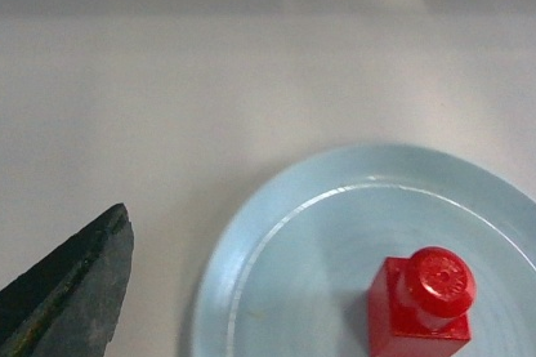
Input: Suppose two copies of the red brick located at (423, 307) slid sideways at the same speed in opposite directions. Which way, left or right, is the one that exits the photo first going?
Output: right
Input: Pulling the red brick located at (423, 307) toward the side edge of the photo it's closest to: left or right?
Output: right
